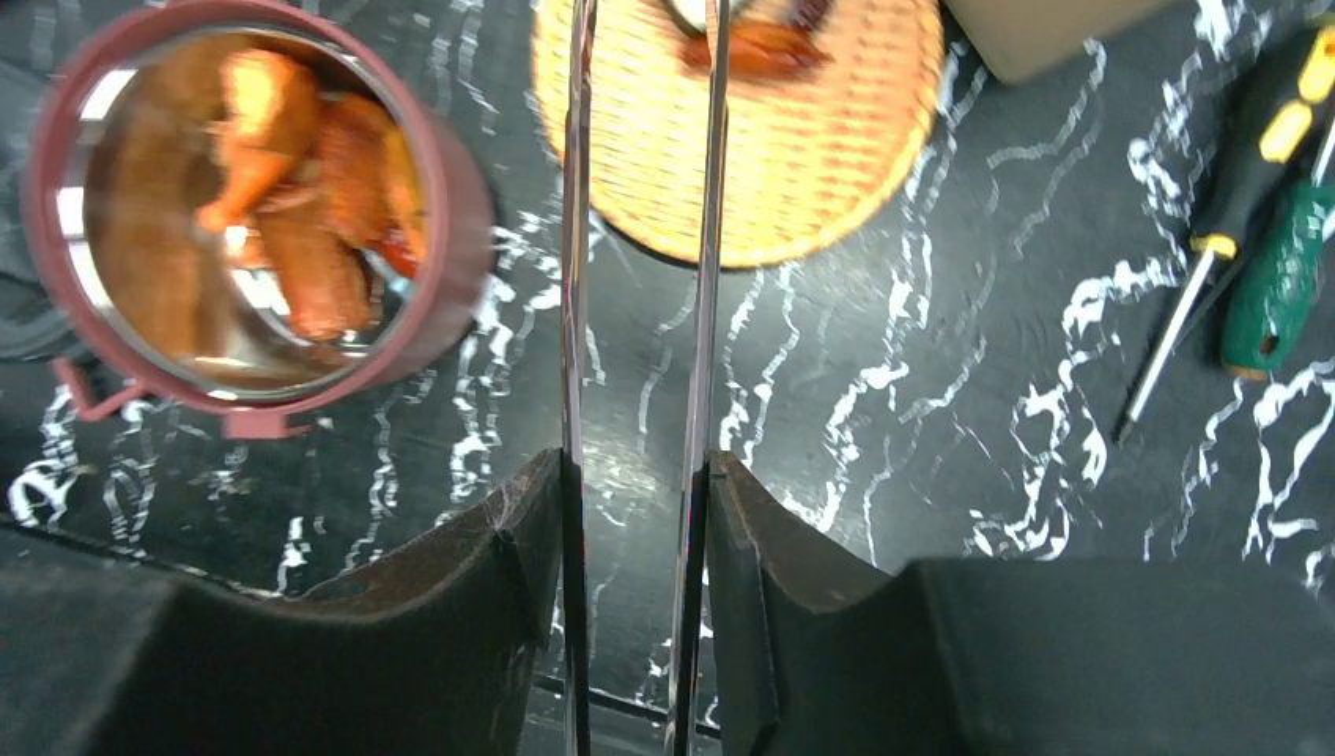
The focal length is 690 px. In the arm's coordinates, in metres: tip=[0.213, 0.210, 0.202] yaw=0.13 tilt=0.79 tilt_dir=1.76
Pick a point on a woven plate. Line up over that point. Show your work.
Woven plate: pixel (827, 134)
Spot straight below the gripper: (667, 389)
Gap right in the image ≈ 0.073 m
Gap up in the image ≈ 0.118 m
Image right, in the arm's axes = (cos(yaw), sin(yaw)) = (cos(0.13), sin(0.13)) = (0.992, 0.130)
Image up, in the arm's axes = (-sin(yaw), cos(yaw)) = (-0.130, 0.992)
Move = gap right × image right + gap up × image up = 0.073 × (0.992, 0.130) + 0.118 × (-0.130, 0.992) = (0.057, 0.127) m
New position = tip + move = (0.213, 0.210) + (0.057, 0.127) = (0.270, 0.337) m
Distance to move = √(0.057² + 0.127²) = 0.139 m
Lined up before moving (within 0.02 m)? 0.139 ≥ 0.02, so no
